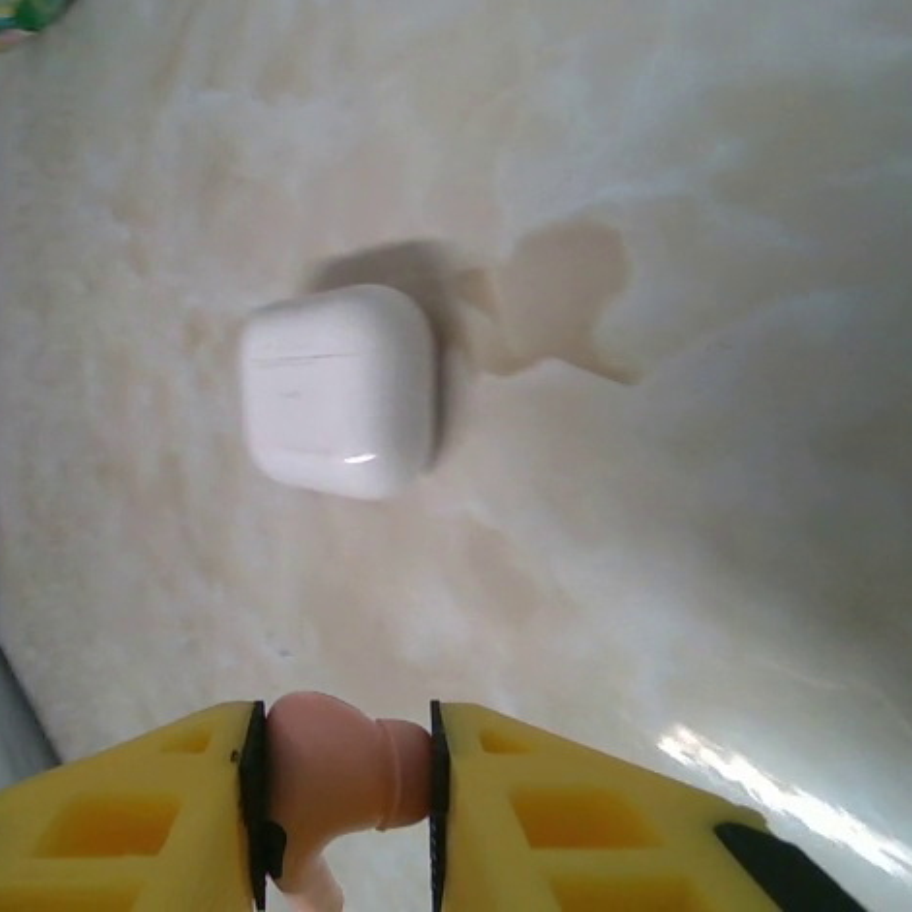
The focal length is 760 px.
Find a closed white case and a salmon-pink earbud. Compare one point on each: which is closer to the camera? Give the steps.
Closed white case: at (341, 390), depth ≈ 15.3 cm
Salmon-pink earbud: at (328, 760), depth ≈ 8.3 cm
Depths: 8.3 < 15.3
Answer: salmon-pink earbud
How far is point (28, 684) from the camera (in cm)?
51.3
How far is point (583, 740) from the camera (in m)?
0.13
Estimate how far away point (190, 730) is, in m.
0.08
